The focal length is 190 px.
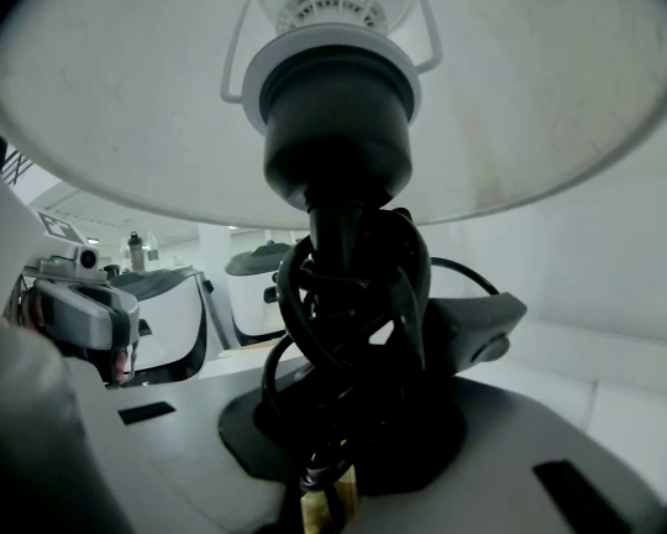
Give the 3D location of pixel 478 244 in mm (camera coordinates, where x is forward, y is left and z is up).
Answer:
(288, -271, 40)

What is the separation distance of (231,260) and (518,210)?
42.81 inches

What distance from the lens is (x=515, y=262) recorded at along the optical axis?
0.742ft

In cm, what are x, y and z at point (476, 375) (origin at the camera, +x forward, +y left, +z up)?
(23.8, -23.2, -18.6)

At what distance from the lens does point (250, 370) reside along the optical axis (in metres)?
0.411

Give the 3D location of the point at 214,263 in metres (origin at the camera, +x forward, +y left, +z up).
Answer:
(1.399, 0.967, 0.015)

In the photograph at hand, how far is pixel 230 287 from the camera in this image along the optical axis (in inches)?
34.92

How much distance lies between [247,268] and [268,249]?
139 millimetres

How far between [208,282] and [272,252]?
59.4 cm

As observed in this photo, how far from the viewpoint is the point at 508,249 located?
0.235 m

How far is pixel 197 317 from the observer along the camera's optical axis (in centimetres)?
83.4

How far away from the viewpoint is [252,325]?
2.794 ft

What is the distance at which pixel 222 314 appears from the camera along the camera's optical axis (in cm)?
126.5

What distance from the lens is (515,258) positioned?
0.738 ft

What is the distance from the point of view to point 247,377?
1.244ft
